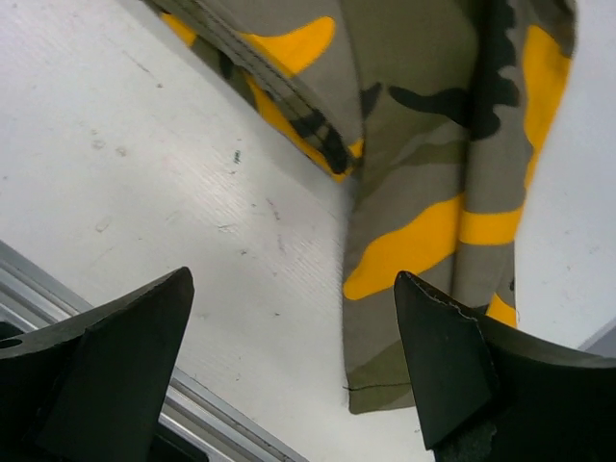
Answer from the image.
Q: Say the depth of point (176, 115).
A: about 9.1 inches
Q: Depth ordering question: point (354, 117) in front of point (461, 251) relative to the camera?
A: yes
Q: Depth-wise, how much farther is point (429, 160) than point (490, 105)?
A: about 1.2 inches
